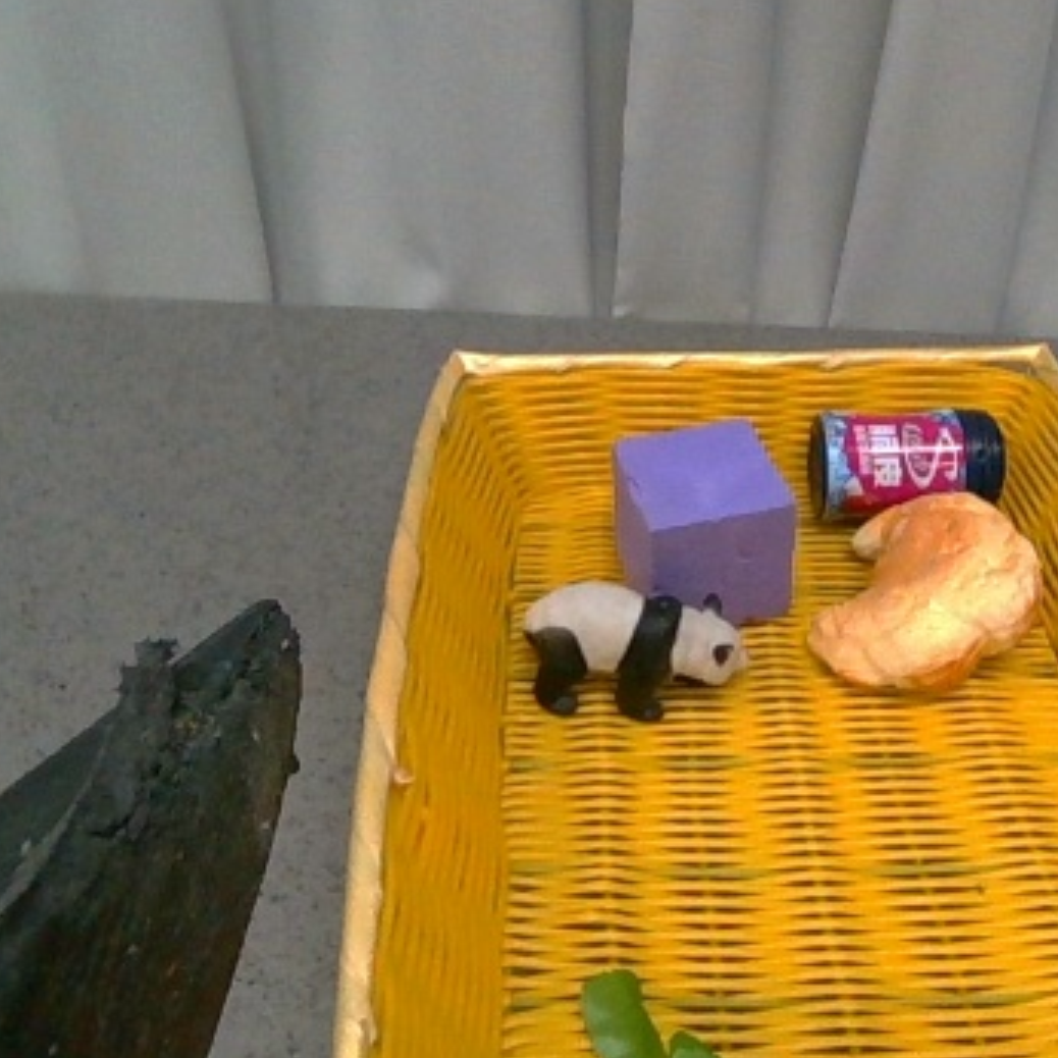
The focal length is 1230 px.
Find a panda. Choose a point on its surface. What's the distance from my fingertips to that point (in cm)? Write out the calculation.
Where the fingertips would meet: pixel (807, 644), depth ≈ 10.2 cm
Panda: pixel (585, 631), depth ≈ 43.1 cm
Forward = object depth - fingertip depth = 43.1 - 10.2 = 32.9 cm
Right of the fingertips ≈ -4.5 cm
Down from the fingertips ≈ 5.5 cm
Straight-line distance = sqrt(forward^2 + right^2 + down^2) = sqrt(32.9^2 + (-4.5)^2 + 5.5^2) = 33.7 cm
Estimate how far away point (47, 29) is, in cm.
60.9
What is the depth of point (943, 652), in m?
0.435
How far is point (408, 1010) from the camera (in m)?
0.296
